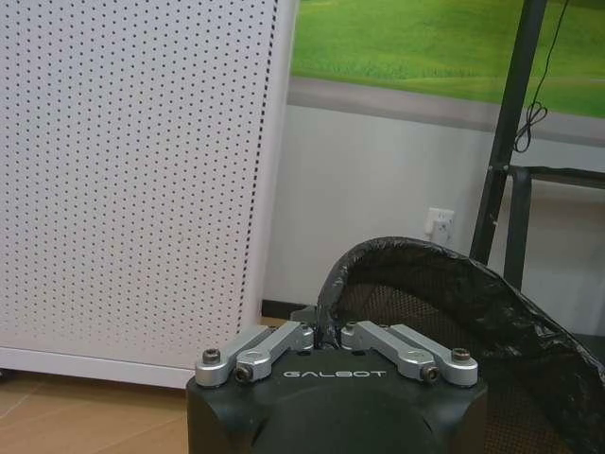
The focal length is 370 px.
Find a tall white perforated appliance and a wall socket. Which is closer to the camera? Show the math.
Tall white perforated appliance: at (144, 104), depth ~ 62.8 cm
Wall socket: at (440, 219), depth ~ 118.3 cm
Depths: 62.8 < 118.3
Answer: tall white perforated appliance
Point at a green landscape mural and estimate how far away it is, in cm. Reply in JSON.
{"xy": [446, 47], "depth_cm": 110.8}
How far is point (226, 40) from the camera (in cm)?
61.1
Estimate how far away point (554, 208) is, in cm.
119.0
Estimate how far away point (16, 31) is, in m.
0.606
